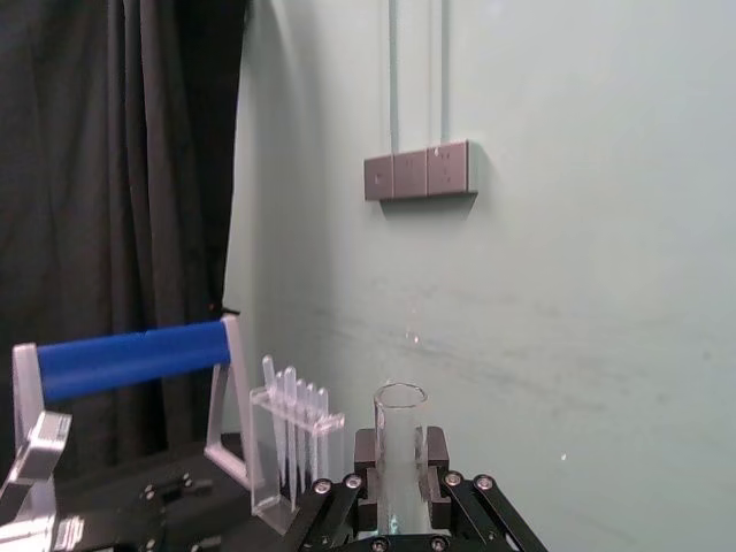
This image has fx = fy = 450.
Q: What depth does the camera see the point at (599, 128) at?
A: 62.0 cm
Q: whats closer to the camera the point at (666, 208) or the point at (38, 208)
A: the point at (666, 208)
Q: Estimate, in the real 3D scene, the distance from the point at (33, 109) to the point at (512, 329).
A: 111.8 cm
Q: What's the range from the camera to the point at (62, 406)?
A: 104.5 cm
